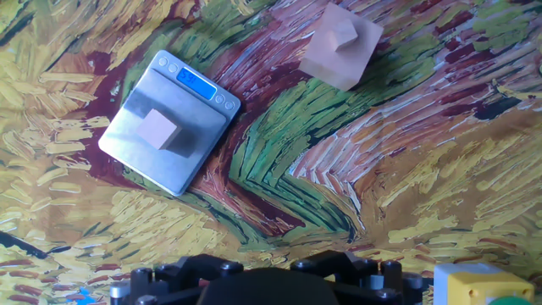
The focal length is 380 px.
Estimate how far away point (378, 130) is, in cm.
42.4
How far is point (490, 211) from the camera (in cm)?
42.5
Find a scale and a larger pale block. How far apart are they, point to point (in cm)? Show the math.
Scale: at (178, 111), depth ≈ 40.8 cm
Larger pale block: at (337, 66), depth ≈ 36.5 cm
Difference across the image ≈ 16.7 cm
Depth difference = 40.8 - 36.5 = 4.3 cm
Total distance = √(difference across the image² + depth difference²) = √(16.7² + 4.3²) = 17.2 cm
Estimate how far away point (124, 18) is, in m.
0.421
